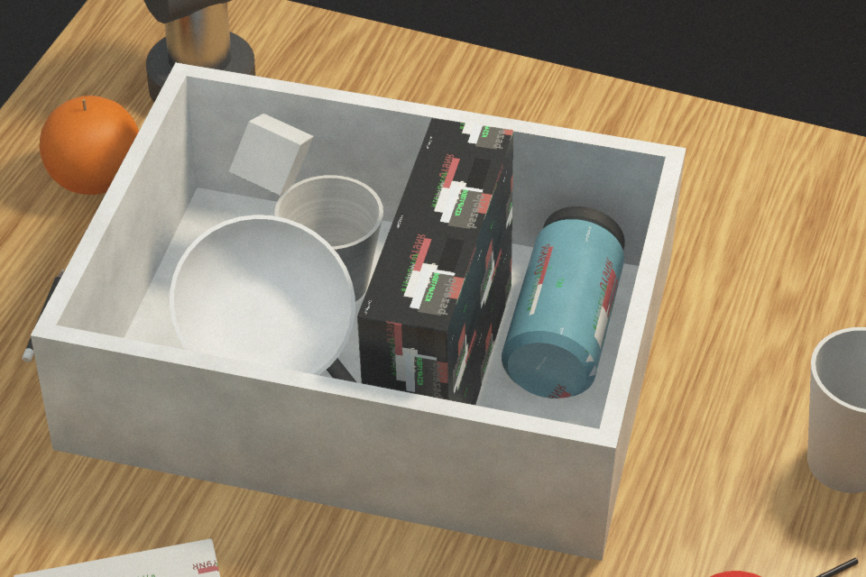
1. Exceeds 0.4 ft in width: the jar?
No
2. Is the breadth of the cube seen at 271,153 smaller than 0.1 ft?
No
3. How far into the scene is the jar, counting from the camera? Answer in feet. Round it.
5 ft
